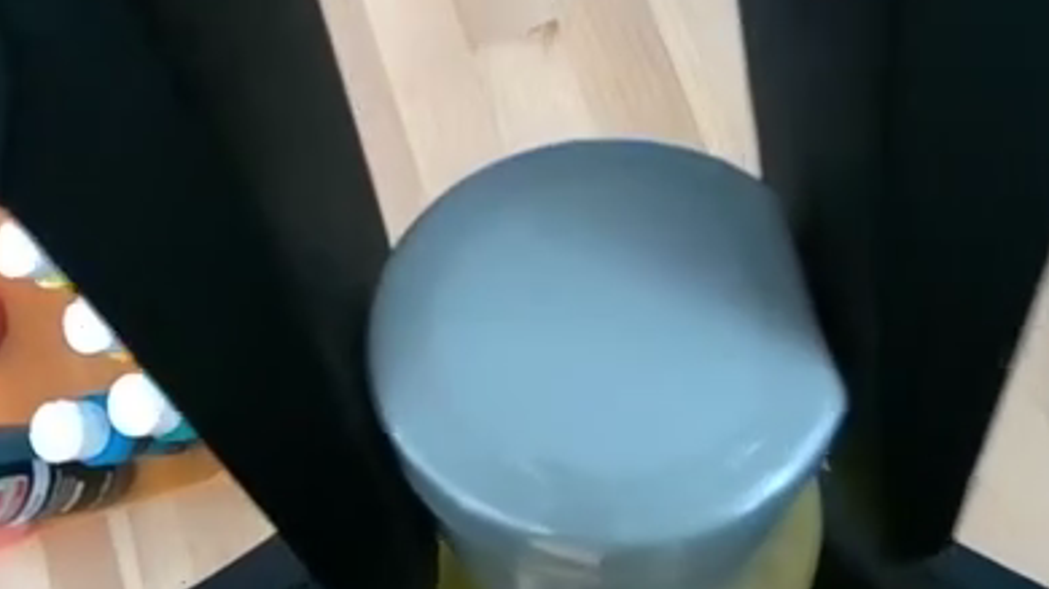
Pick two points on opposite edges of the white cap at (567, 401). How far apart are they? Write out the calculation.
Real size: about 2.5 cm
Edge pixels: (402, 458), (814, 316)
Apparent size = sqrt((814 - 402)^2 + (458 - 316)^2) = 436 px
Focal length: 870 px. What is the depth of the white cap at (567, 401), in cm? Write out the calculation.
Depth = focal length * real size / apparent size = 870 * 2.5 / 436 = 5.0 cm
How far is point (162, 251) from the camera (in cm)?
4.2
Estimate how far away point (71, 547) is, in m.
0.493
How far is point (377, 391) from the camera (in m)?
0.052
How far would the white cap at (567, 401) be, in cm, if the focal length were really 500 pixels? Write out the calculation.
Depth = focal length * real size / apparent size = 500 * 2.5 / 436 = 2.9 cm
